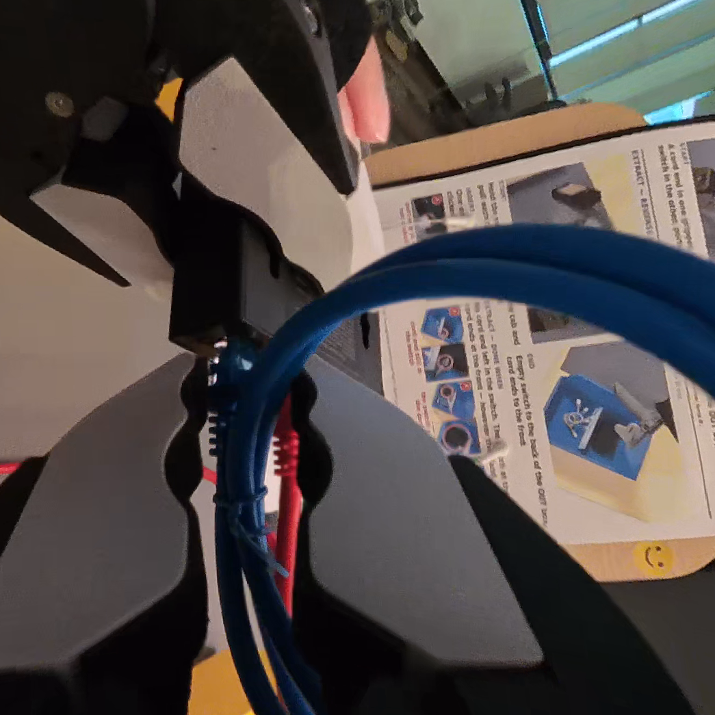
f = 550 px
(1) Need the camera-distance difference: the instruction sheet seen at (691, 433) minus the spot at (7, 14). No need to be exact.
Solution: ~33 cm.
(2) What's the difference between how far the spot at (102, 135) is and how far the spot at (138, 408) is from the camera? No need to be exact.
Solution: ~4 cm.
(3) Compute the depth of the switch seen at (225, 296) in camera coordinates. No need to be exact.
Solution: ~13 cm.
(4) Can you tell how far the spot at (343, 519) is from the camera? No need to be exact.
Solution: ~8 cm.
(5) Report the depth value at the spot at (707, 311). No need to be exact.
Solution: ~7 cm.
